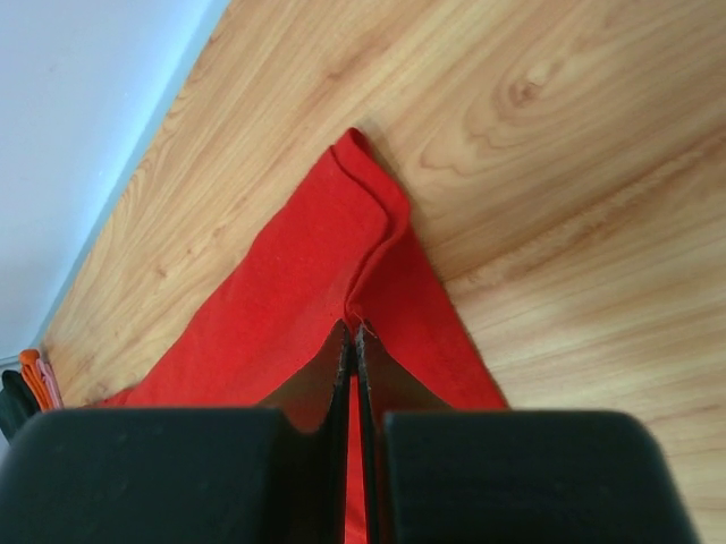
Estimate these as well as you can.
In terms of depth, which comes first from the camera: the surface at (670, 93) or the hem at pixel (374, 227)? surface at (670, 93)
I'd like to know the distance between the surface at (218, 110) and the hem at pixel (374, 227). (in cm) 14.7
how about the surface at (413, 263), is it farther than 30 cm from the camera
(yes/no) No
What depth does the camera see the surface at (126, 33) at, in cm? 27.9
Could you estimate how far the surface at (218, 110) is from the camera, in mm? 276
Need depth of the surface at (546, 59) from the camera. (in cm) 14.6
